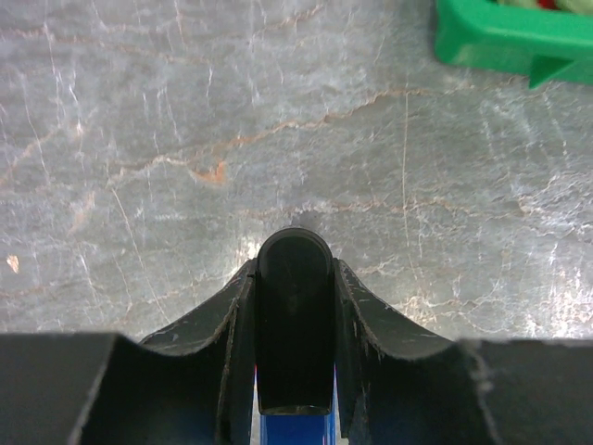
> Checking: how far is the point at (371, 59) from my camera right now? (in cm) Number only.
19.8
> In this image, is the point at (177, 311) over 35 cm away from the camera? Answer yes or no.
no
> i need the depth for the point at (573, 209)
(in cm) Number only.
19.4
> Can you measure the point at (447, 144) to the point at (177, 311)? (in cm) Number only.
17.6
> Depth of the point at (237, 161) from the viewer? (in cm) Number only.
20.1
> Tell me the distance between the point at (573, 209) and the point at (371, 59). (in cm) Number only.
13.6
